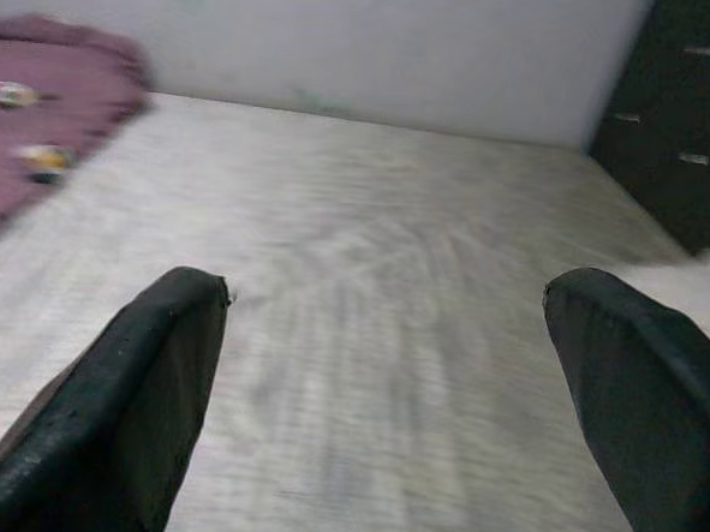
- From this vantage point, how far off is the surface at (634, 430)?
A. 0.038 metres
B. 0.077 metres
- B
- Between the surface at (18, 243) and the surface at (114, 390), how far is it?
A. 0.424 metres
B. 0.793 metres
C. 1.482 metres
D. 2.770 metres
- B
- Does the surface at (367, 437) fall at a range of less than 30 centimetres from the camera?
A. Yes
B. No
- B
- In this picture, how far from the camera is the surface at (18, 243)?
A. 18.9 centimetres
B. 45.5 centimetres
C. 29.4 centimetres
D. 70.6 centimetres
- D
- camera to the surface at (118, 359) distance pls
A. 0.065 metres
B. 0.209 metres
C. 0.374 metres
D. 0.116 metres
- A
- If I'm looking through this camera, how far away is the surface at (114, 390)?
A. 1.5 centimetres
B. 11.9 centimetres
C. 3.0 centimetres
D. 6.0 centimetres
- D
